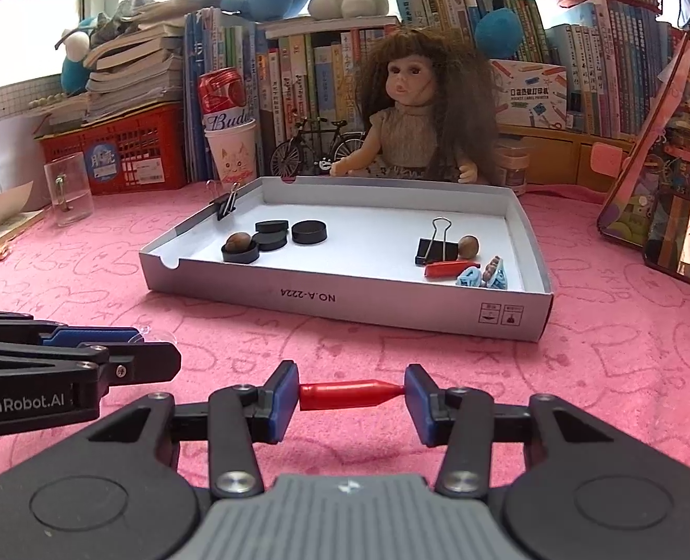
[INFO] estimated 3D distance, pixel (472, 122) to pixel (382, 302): 300 millimeters
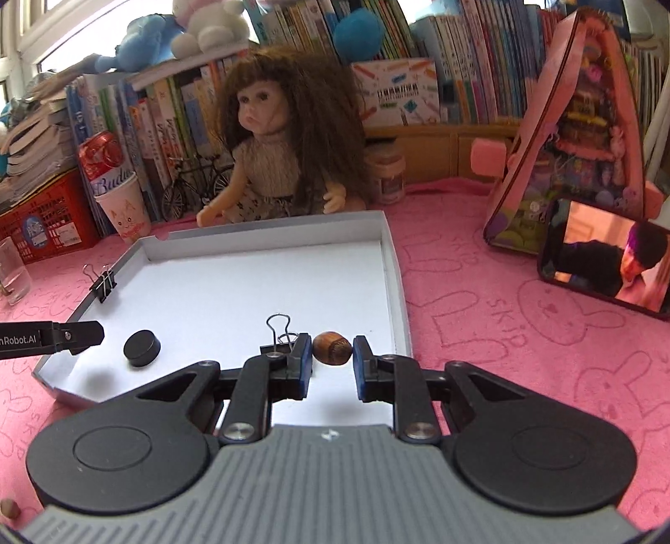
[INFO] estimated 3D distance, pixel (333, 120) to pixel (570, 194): 252 millimeters
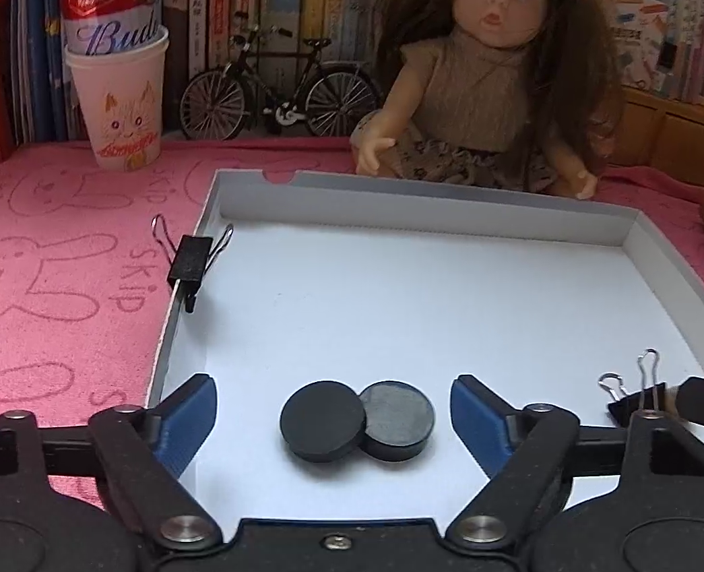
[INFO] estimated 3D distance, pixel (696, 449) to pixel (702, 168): 544 millimeters
